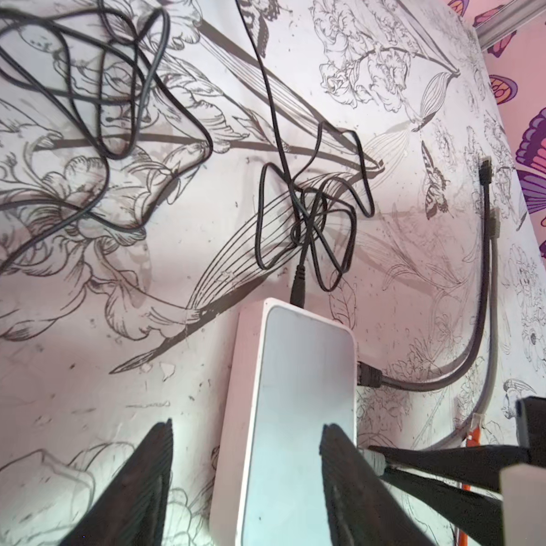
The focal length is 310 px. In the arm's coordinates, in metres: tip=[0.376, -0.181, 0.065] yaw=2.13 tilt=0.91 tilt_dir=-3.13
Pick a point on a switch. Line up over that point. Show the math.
Switch: at (299, 378)
Going straight down, the gripper lands at: (176, 418)
Error right in the picture ≈ 0.054 m
Error up in the picture ≈ 0.015 m
Picture right, in the arm's axes = (cos(yaw), sin(yaw)) = (cos(2.13), sin(2.13)) = (-0.531, 0.848)
Picture up, in the arm's axes = (-sin(yaw), cos(yaw)) = (-0.848, -0.531)
Move = error right * picture right + error up * picture up = 0.054 * (-0.531, 0.848) + 0.015 * (-0.848, -0.531) = (-0.041, 0.038) m
New position = tip + move = (0.376, -0.181) + (-0.041, 0.038) = (0.335, -0.143) m
Distance to move = sqrt((-0.041)^2 + 0.038^2) = 0.056 m
Lined up before moving (within 0.02 m)? 0.056 >= 0.02, so no
